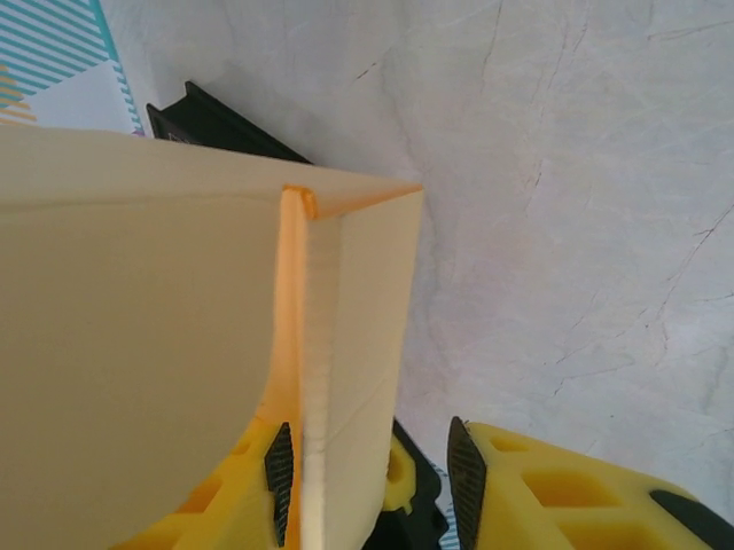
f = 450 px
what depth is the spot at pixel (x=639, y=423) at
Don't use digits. thirty-two centimetres
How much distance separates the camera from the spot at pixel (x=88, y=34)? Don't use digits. forty-one centimetres
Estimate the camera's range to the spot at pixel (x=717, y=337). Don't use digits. twenty-four centimetres
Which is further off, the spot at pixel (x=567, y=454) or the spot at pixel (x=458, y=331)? the spot at pixel (x=458, y=331)
